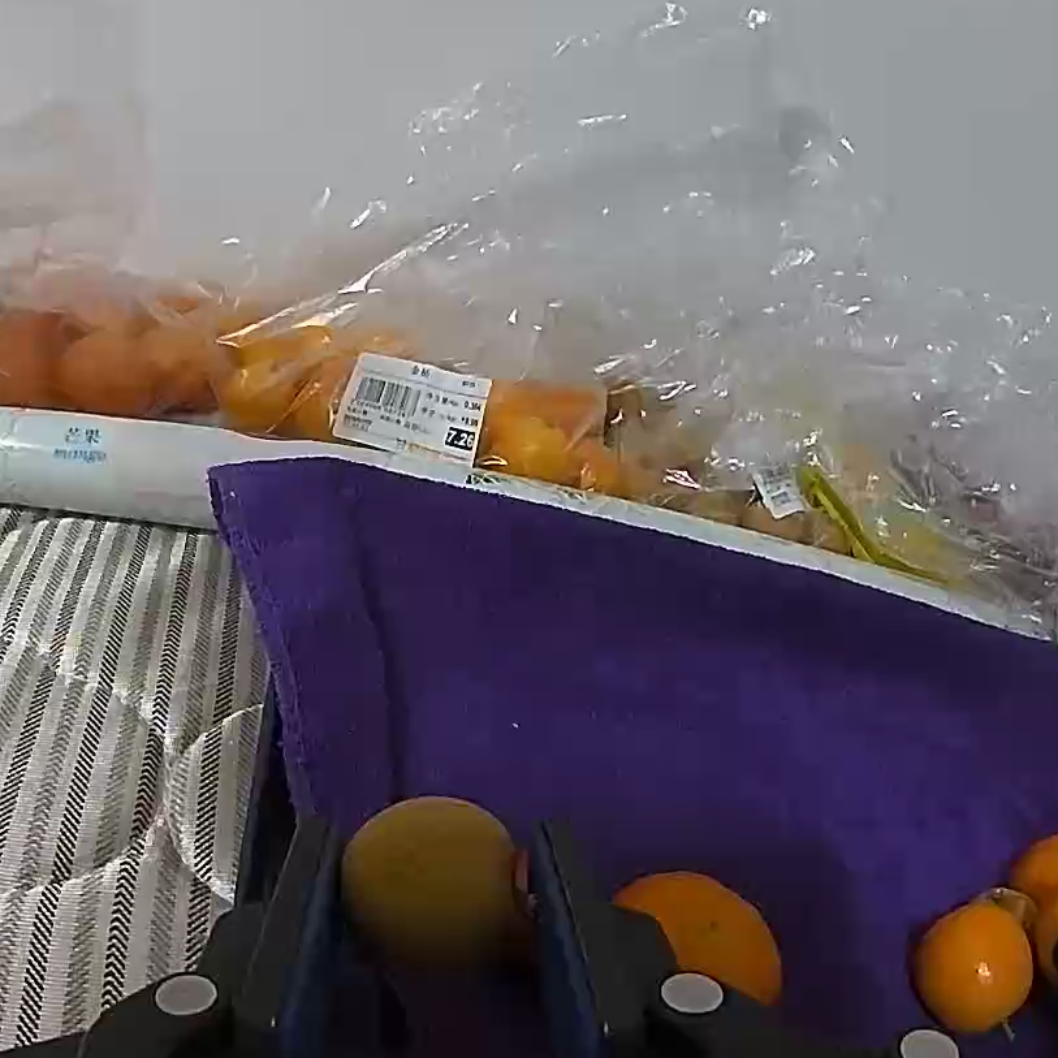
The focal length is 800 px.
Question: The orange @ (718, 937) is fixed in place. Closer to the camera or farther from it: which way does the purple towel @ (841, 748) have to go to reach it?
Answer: Closer.

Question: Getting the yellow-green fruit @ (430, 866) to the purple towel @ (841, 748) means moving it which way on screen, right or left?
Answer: Right.

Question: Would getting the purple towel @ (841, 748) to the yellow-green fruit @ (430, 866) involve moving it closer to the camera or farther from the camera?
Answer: Closer.

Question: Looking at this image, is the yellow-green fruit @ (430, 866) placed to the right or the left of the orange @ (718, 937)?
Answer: Left.

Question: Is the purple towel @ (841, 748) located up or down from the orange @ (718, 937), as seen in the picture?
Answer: Up.

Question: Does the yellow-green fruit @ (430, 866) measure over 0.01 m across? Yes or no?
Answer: Yes.

